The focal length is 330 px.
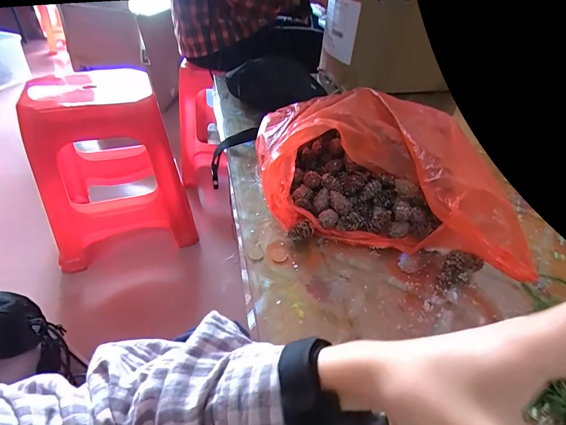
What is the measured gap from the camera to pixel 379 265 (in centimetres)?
39.2

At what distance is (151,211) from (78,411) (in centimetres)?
84.4

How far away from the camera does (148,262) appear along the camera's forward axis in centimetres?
105.2

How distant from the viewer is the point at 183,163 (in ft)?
4.31

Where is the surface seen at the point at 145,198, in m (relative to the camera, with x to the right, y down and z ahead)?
(-0.408, -0.042, 0.970)

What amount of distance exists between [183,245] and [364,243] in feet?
2.66

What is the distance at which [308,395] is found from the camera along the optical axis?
0.577 feet

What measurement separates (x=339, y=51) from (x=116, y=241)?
2.788 feet

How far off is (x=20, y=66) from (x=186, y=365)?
2.77m

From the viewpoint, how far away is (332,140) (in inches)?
18.37

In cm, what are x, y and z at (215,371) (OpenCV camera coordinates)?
(-4.4, 10.3, 21.2)

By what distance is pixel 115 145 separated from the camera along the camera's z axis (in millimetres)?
1107

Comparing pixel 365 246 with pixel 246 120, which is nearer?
pixel 365 246

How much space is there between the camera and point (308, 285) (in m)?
0.37

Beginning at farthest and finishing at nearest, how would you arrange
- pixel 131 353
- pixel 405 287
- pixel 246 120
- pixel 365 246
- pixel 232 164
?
pixel 246 120
pixel 232 164
pixel 365 246
pixel 405 287
pixel 131 353

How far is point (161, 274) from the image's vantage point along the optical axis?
1046 millimetres

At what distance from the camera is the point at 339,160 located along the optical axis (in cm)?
46.8

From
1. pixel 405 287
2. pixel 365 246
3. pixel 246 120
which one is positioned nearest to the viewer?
pixel 405 287

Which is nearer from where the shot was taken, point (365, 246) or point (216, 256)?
point (365, 246)

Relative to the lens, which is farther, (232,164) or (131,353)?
(232,164)

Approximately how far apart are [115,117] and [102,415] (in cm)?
83.8

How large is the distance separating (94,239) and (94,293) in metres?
0.16

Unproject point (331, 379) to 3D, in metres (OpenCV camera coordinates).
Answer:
(0.027, 0.092, 0.181)
